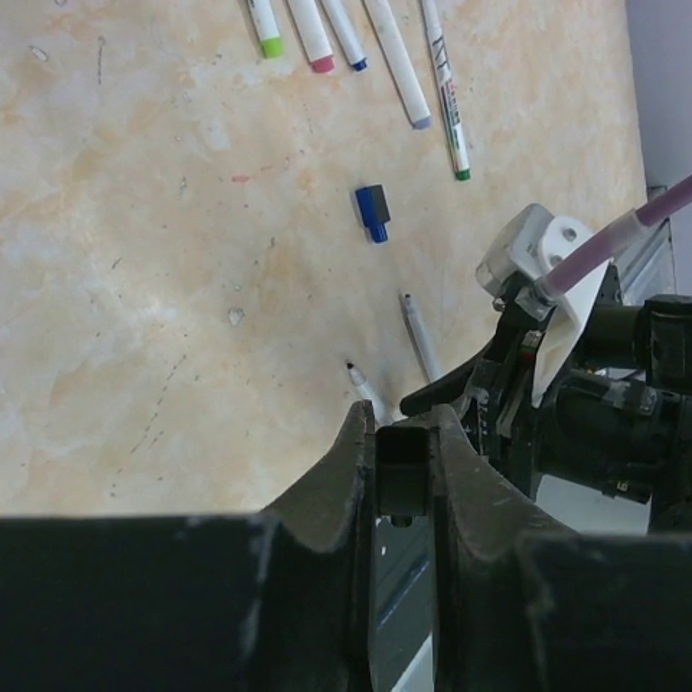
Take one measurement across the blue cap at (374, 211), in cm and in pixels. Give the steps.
Physical span: about 3.5 cm
Opposite edges: (367, 186), (383, 243)
Span in the image = sqrt((383 - 367)^2 + (243 - 186)^2) = 59 px
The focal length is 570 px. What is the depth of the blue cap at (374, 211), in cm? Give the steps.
Distance from the camera = focal length * physical span / span in the image = 570 * 3.5 / 59 = 33.8 cm
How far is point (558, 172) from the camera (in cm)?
52.6
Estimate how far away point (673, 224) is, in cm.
77.5
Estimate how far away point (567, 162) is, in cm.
54.0
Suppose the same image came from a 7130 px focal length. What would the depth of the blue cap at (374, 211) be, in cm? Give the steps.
Distance from the camera = focal length * physical span / span in the image = 7130 * 3.5 / 59 = 423.0 cm
